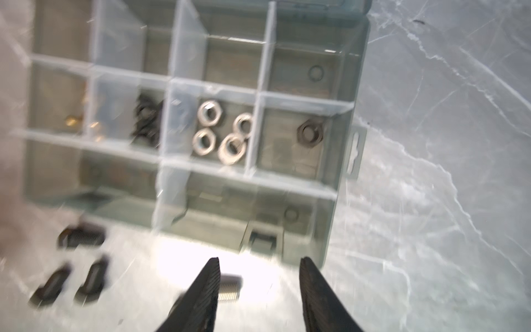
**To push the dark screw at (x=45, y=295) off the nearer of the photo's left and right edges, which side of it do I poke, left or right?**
Right.

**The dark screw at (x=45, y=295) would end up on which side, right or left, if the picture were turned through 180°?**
Right.

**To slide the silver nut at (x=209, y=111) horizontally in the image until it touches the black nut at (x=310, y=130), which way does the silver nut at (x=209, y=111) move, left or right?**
Right.

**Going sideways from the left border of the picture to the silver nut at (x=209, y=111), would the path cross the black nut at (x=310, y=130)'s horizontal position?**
No.

